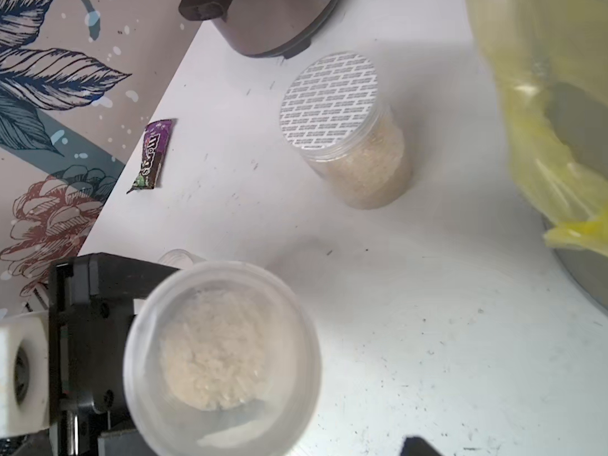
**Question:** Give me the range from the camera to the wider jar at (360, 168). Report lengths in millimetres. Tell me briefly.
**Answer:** Approximately 338 millimetres.

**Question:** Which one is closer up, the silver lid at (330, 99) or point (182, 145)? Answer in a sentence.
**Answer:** The silver lid at (330, 99) is nearer the lens.

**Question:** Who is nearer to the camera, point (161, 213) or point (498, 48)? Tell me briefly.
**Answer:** Point (498, 48), it seems.

